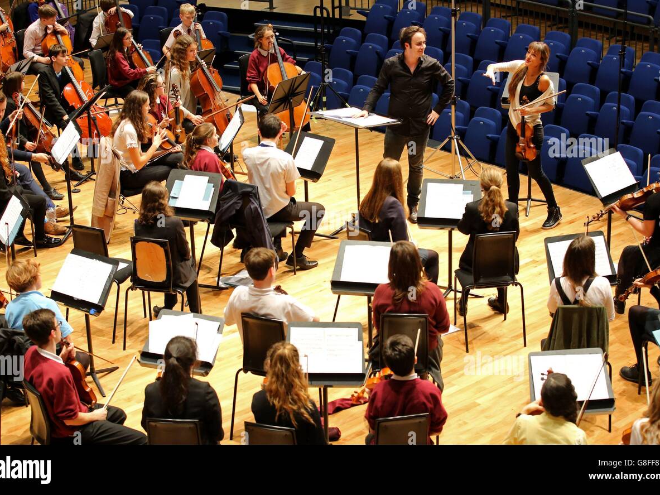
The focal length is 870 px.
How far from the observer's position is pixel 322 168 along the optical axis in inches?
281

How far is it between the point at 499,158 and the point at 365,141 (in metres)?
1.70

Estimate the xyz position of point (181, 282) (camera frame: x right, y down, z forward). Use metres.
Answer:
(-1.05, 0.24, 6.10)

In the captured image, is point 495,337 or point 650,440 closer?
point 650,440

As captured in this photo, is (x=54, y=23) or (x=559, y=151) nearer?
(x=559, y=151)

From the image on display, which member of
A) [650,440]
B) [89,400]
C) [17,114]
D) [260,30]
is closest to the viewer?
[650,440]

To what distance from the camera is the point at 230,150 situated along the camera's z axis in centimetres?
865

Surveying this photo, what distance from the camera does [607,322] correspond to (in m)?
4.92

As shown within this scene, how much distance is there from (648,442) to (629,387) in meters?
1.76

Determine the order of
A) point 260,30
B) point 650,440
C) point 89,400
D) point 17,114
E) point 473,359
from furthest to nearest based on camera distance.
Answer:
point 260,30
point 17,114
point 473,359
point 89,400
point 650,440

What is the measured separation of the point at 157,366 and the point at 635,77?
20.0ft

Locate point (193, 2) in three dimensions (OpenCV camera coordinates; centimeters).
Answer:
(-202, -364, 1290)

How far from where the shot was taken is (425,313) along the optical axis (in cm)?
490

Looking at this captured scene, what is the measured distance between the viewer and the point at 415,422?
13.5ft

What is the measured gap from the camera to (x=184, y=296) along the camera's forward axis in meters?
7.01

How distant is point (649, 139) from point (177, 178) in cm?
433

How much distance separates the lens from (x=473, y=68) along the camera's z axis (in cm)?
1031

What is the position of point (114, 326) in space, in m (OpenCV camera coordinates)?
(-1.55, 0.57, 6.26)

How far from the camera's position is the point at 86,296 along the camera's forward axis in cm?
542

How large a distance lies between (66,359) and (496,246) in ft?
9.42

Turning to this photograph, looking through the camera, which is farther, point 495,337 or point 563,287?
point 495,337

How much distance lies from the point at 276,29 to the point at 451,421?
814 cm

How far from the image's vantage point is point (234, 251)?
25.0 feet
